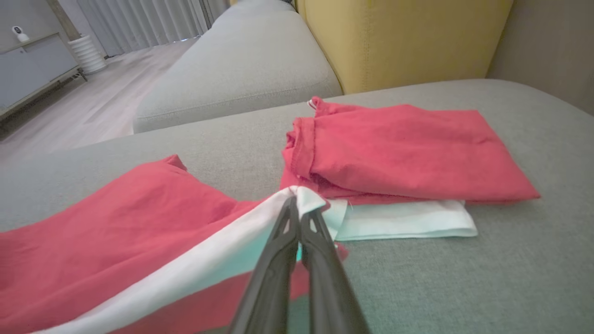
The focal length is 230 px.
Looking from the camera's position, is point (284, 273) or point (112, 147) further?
point (112, 147)

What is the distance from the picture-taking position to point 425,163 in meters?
0.195

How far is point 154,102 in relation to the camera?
583 millimetres

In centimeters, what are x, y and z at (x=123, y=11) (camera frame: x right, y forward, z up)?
(-229.9, 287.0, 229.8)

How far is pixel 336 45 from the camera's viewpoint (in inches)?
23.22

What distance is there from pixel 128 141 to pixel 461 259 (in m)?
0.488

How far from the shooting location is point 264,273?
6.7cm

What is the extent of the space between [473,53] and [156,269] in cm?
63.7

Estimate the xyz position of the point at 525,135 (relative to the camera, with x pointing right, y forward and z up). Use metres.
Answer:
(0.262, 0.253, 0.058)

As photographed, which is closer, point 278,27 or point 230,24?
point 278,27

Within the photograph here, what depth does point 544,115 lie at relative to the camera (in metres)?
0.282

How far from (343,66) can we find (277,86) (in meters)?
0.170

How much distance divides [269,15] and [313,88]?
0.966m

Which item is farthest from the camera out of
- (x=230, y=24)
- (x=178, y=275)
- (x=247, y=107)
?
(x=230, y=24)

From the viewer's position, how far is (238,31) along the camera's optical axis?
3.145ft

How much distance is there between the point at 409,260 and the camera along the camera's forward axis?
0.171m

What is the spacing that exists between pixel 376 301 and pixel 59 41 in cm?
346.9

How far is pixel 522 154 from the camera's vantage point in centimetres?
23.1

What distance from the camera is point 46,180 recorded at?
341 millimetres

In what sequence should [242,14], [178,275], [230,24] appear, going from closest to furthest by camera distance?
[178,275] < [230,24] < [242,14]

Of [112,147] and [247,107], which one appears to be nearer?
[112,147]

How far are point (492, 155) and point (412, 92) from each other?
0.744 feet

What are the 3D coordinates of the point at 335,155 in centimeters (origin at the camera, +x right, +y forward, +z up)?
(3.1, 18.7, 2.5)
